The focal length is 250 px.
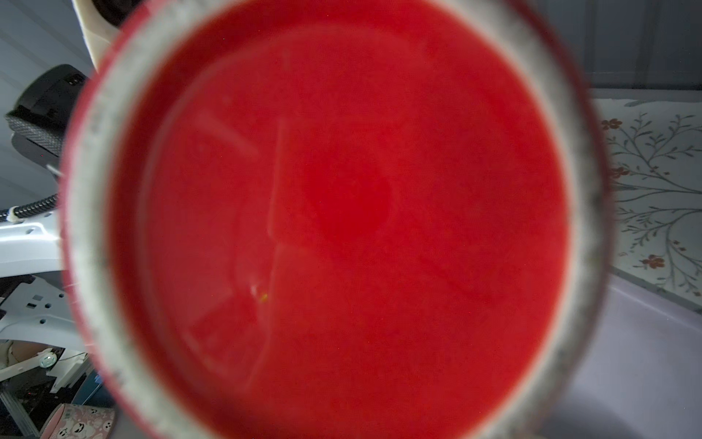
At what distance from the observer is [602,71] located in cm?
36.0

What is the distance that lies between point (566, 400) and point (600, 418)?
0.02 m

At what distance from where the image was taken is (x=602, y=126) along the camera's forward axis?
32.4cm

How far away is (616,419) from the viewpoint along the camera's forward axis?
19.8 cm

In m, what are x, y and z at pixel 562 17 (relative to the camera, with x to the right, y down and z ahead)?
(0.318, -0.261, 0.349)

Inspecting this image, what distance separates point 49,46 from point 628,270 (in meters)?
0.91

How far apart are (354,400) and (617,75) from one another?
541 mm

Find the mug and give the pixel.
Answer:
(342,209)

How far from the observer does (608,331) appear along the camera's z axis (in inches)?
8.85

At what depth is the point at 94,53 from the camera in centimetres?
11.6

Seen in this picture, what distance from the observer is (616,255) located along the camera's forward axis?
25.1cm

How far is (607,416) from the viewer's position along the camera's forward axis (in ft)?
0.66

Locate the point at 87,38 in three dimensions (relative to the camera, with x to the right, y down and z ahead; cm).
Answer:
(-11.4, -7.5, 11.1)

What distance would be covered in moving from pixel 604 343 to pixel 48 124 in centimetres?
46.8

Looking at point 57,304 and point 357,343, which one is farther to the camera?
point 57,304

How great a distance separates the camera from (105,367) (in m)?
0.07
